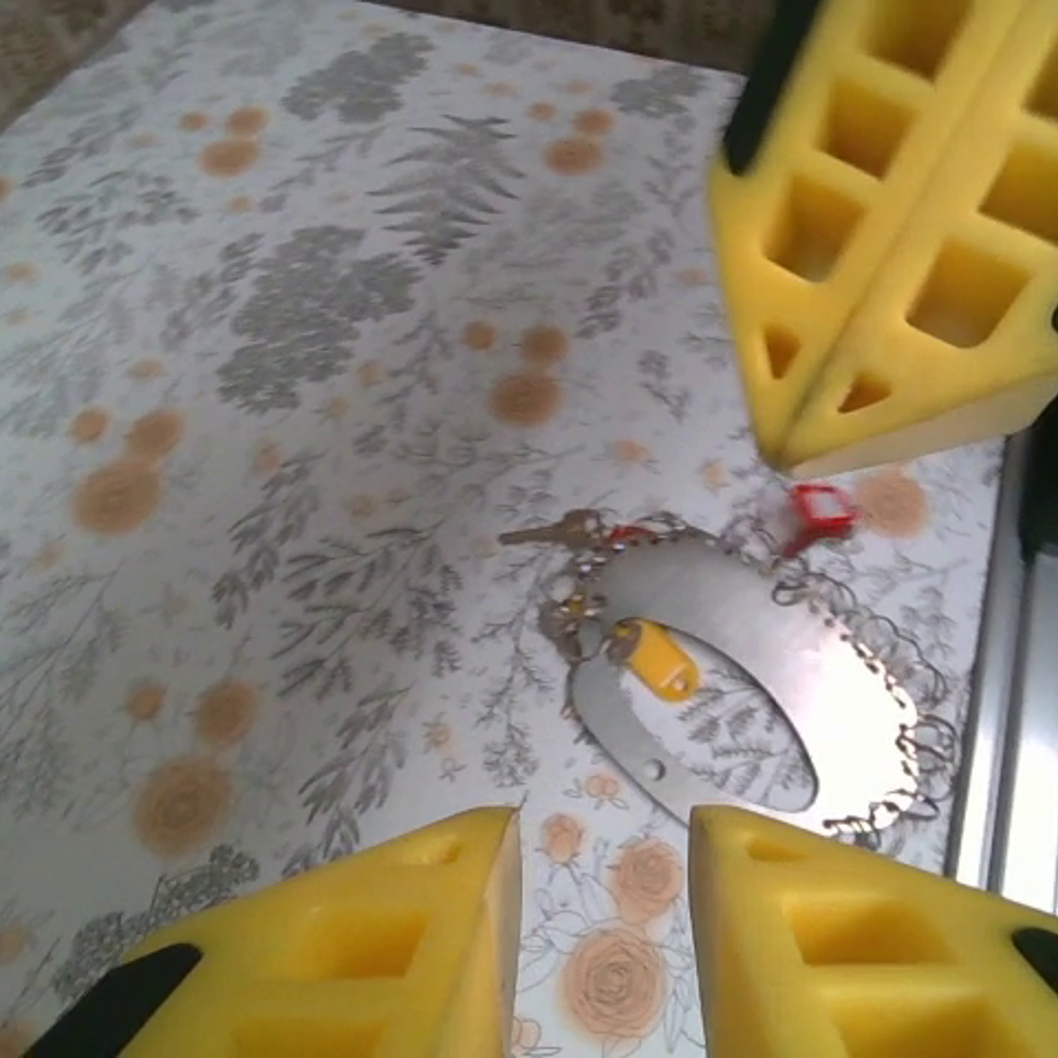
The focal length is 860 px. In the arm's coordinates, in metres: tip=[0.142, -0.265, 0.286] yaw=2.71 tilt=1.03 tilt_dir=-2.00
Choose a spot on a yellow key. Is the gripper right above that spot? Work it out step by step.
Yellow key: at (657, 660)
Going straight down, the gripper lands at: (612, 1019)
Gap right in the image: about 0.024 m
Gap up in the image: about 0.143 m
Image right, in the arm's axes = (cos(yaw), sin(yaw)) = (cos(2.71), sin(2.71)) = (-0.908, 0.418)
Image up, in the arm's axes = (-sin(yaw), cos(yaw)) = (-0.418, -0.908)
Move = gap right * image right + gap up * image up = 0.024 * (-0.908, 0.418) + 0.143 * (-0.418, -0.908) = (-0.082, -0.120) m
Goal = tip + move = (0.142, -0.265) + (-0.082, -0.120) = (0.060, -0.385) m
Length of the move = sqrt((-0.082)^2 + (-0.120)^2) = 0.145 m
Lined up (within 0.02 m)? 0.145 >= 0.02, so no
